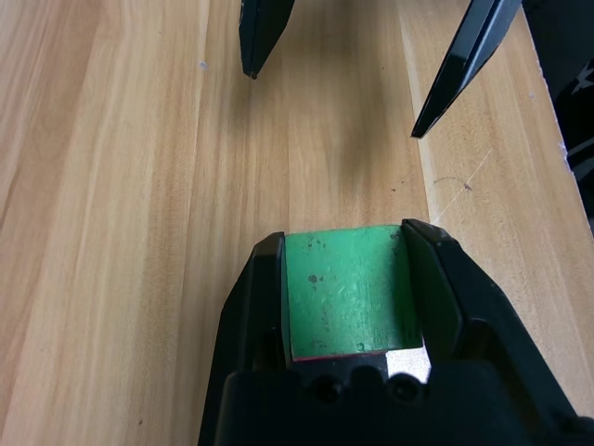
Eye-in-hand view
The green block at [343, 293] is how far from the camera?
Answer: Approximately 11 centimetres.
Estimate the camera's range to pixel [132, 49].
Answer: Approximately 25 centimetres.
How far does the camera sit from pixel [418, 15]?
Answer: Approximately 26 centimetres.
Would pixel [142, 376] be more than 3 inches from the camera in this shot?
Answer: Yes.
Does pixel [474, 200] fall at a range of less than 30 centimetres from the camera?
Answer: Yes.
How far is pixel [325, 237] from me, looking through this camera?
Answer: Approximately 12 centimetres.
